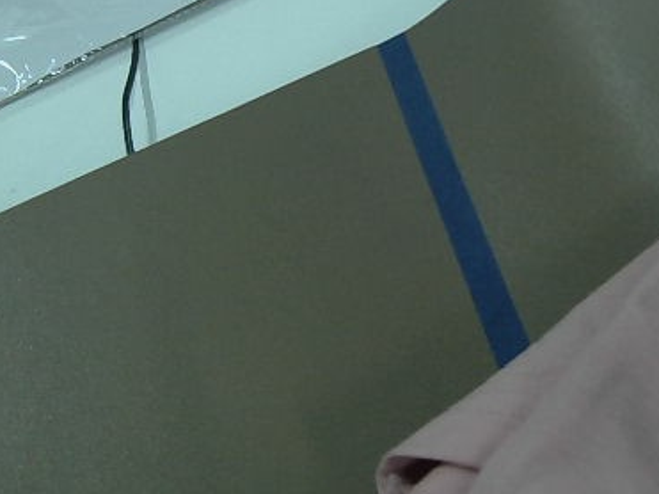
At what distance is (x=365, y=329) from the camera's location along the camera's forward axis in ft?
0.773

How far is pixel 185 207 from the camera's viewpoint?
275mm

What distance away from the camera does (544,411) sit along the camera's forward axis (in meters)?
0.190

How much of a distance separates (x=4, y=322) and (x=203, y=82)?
7.61 inches

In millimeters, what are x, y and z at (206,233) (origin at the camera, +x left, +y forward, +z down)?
(39, 268, -4)

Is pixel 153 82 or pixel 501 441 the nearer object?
pixel 501 441

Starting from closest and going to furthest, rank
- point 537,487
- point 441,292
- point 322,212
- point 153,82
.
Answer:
point 537,487
point 441,292
point 322,212
point 153,82

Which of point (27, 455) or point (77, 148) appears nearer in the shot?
point (27, 455)

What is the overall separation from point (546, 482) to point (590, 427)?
1.7cm

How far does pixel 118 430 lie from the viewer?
0.252 meters

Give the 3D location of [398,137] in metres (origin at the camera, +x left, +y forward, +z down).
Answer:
(-0.022, 0.256, -0.034)

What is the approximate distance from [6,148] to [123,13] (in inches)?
3.98

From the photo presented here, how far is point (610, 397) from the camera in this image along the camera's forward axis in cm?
19.0

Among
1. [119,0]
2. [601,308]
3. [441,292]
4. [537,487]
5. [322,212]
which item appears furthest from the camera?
[119,0]

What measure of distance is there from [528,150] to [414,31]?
0.060 m

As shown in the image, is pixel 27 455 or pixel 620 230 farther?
pixel 27 455

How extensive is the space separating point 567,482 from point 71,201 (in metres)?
0.195

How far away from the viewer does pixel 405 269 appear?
23.8cm

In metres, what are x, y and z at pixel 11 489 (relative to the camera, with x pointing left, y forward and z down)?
(0.097, 0.258, 0.074)

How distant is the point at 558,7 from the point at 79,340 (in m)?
0.184

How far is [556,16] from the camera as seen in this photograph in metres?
0.250

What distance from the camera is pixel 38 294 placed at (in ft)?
0.930

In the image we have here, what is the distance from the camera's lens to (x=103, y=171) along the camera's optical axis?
295mm
